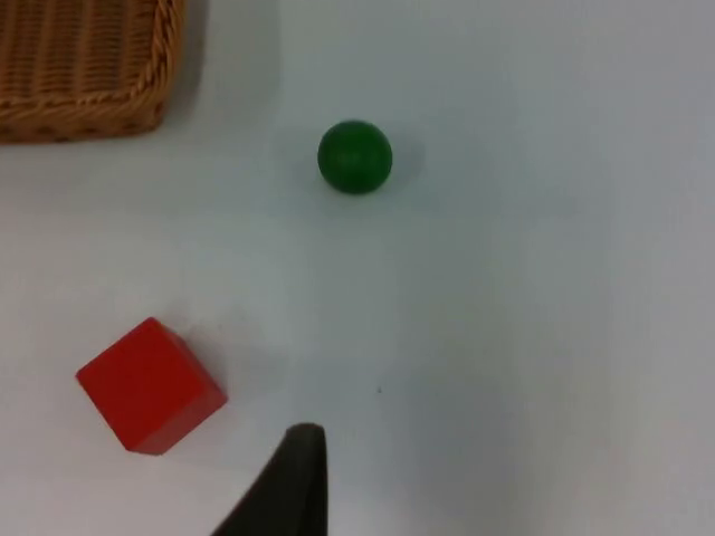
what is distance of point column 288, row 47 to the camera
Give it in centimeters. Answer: About 45.4 centimeters
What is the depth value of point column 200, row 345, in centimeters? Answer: About 38.9 centimeters
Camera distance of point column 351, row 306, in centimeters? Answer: About 39.4 centimeters
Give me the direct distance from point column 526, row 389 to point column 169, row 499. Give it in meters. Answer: About 0.201 meters
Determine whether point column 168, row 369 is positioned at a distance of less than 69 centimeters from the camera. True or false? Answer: True
